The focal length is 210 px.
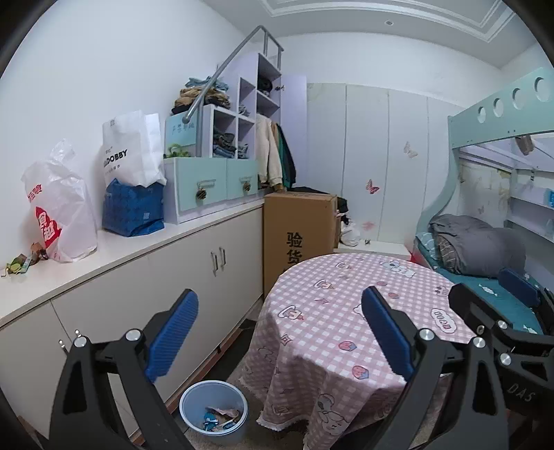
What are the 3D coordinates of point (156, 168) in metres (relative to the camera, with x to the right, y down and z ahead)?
(-0.477, -0.246, 0.704)

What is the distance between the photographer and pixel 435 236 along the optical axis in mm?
1409

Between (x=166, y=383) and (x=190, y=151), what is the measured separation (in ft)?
3.79

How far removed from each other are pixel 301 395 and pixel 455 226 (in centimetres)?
169.9

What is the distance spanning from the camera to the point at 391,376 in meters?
0.25

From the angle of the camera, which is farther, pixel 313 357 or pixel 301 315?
pixel 301 315

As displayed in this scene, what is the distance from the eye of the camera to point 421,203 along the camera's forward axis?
163.6 centimetres

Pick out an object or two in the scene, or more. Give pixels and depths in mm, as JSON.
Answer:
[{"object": "cardboard box", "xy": [297, 225], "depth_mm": 1346}, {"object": "long cabinet", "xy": [155, 277], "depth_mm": 643}, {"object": "round table", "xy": [346, 311], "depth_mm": 436}, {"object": "bin", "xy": [215, 397], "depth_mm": 647}]

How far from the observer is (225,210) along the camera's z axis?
1.17 meters

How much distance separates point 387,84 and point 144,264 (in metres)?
2.25

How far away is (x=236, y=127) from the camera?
119.0cm

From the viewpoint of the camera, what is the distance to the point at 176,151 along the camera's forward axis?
101.1 centimetres

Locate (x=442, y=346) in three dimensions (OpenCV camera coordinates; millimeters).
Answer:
(63, 44, 54)

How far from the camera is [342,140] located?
174.9cm

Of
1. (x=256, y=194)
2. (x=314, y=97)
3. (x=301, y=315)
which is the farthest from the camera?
(x=314, y=97)

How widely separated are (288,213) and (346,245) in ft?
2.26

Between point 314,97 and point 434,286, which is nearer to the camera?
point 434,286

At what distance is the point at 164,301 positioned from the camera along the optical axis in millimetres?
685
